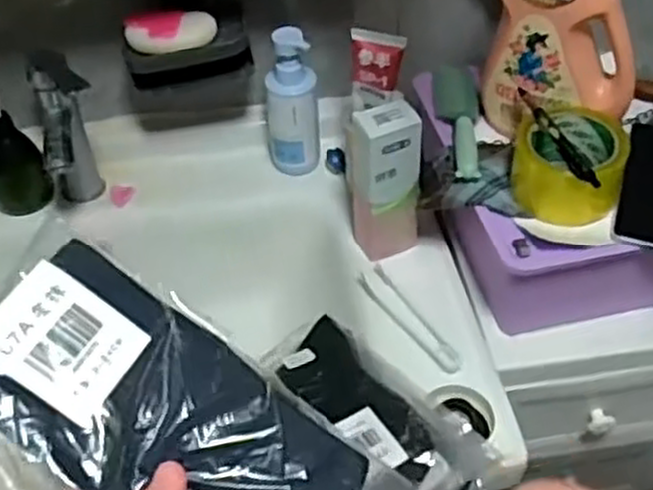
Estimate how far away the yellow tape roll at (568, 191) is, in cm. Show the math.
Endpoints: (511, 163), (626, 163)
Actual size ≈ 10.5 cm
Apparent size = 626 - 511 = 115 px
Focal length ≈ 790 px
Depth = focal length · actual size / apparent size = 790 · 10.5 / 115 = 72.1 cm
